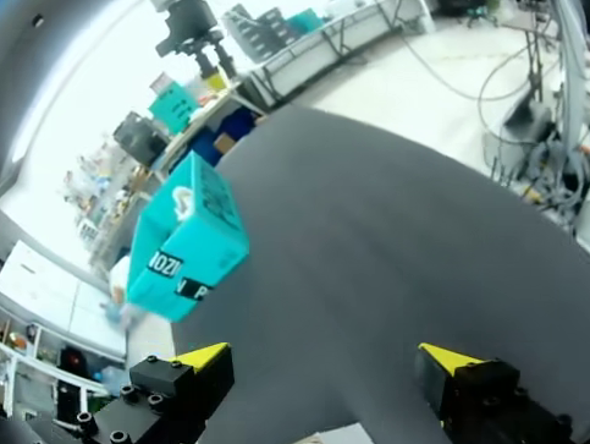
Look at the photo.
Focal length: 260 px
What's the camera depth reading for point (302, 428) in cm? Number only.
26.8
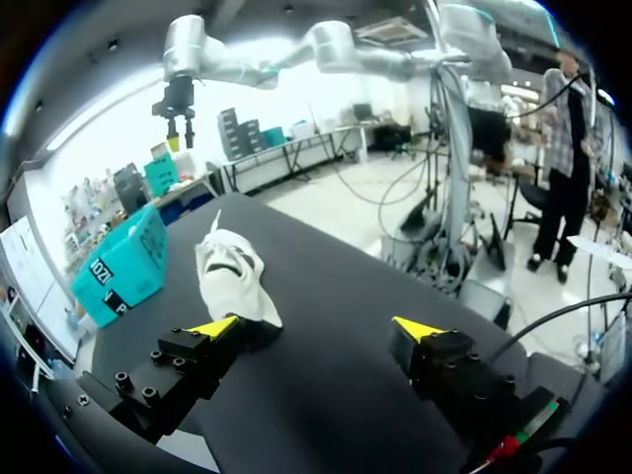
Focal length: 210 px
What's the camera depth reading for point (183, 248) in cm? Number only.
57.2
